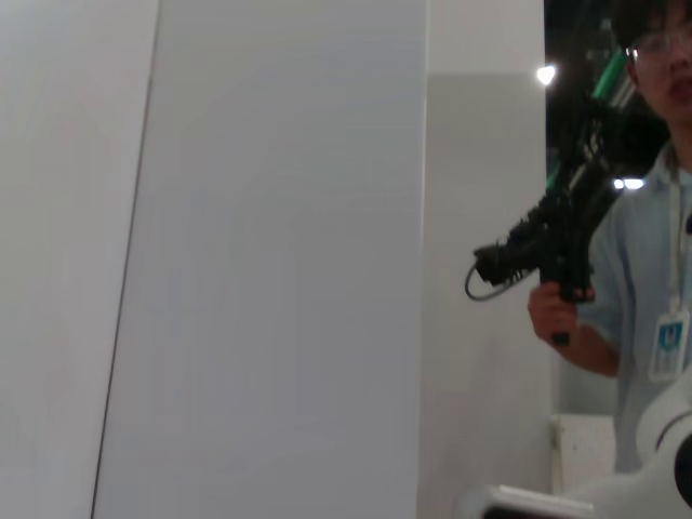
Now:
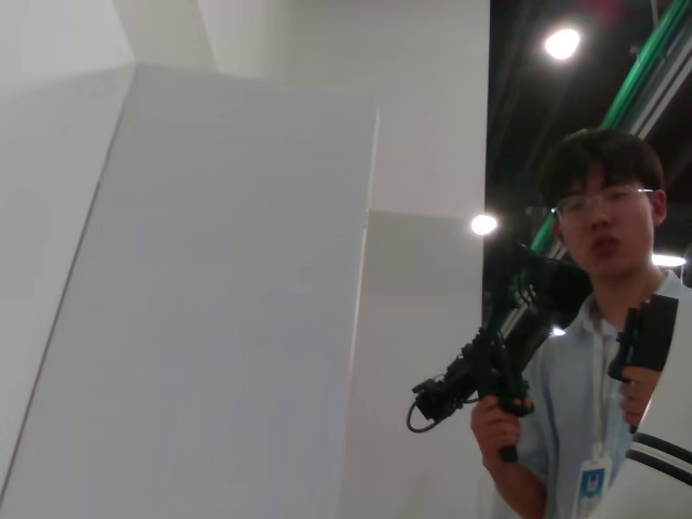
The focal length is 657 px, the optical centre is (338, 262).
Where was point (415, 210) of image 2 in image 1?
[471, 69]
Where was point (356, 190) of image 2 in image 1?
[412, 58]
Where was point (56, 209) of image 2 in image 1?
[115, 111]
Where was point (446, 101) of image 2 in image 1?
out of view
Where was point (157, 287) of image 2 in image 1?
[222, 180]
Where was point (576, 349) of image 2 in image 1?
[652, 202]
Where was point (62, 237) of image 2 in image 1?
[124, 139]
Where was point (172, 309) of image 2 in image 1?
[240, 201]
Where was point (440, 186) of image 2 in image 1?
[496, 39]
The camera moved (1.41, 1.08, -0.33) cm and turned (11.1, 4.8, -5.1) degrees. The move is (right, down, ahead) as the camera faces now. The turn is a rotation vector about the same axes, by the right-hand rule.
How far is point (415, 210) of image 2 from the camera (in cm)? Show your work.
In image 1: (471, 69)
Lens distortion: small
With the camera's turn undone = (471, 69) rotated by (-11.1, -4.8, 5.1) degrees = (421, 212)
Disparity in x = 421 - 415 = 6 px, too small to triangulate
Depth ≈ 205.7 cm
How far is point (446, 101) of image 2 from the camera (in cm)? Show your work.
In image 1: out of view, so can't triangulate
Depth ≈ 233.3 cm
